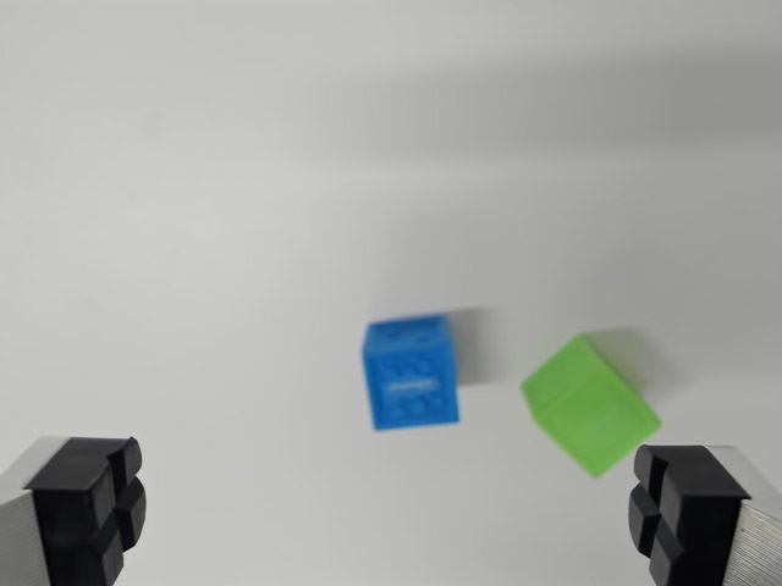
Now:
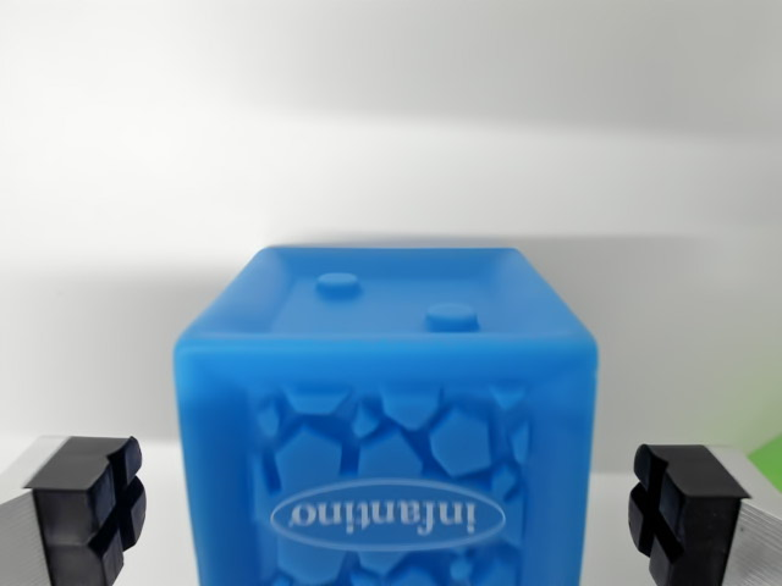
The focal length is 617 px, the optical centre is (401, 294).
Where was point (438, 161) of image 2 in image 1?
[416, 293]
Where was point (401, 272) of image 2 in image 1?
[409, 328]
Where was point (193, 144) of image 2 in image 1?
[345, 297]
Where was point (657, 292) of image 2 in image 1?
[489, 324]
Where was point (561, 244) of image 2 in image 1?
[457, 313]
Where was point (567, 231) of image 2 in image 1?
[458, 309]
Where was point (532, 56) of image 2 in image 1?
[439, 262]
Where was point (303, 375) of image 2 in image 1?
[388, 354]
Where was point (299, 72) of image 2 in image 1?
[374, 274]
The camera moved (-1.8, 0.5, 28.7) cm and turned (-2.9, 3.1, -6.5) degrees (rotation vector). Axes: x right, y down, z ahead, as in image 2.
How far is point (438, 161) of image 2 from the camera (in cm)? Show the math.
Match in image 1: (416, 293)
Lens distortion: small
Without the rotation = (416, 293) rotated by (2.9, -3.1, 6.5) degrees = (384, 262)
Disparity in y = 262 − 161 = 101 px
Pixels from centre = 262 − 294 = -32 px
Depth = (focal length × move down − pixels from centre × move ahead) ÷ disparity = (617 × 0.5 − (-32) × 28.7) ÷ 101 = (308.5 − (-918.4)) ÷ 101 = 1226.9 ÷ 101 = 12.1 cm
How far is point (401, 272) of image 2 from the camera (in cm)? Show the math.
Match in image 1: (409, 328)
Lens distortion: small
Without the rotation = (409, 328) rotated by (2.9, -3.1, 6.5) degrees = (374, 296)
Disparity in x = 374 − 401 = -27 px
Pixels from centre = 374 − 401 = -27 px
Depth = (focal length × move right − pixels from centre × move ahead) ÷ disparity = (617 × (-1.8) − (-27) × 28.7) ÷ (-27) = (-1110.6 − (-774.9)) ÷ (-27) = -335.7 ÷ (-27) = 12.4 cm
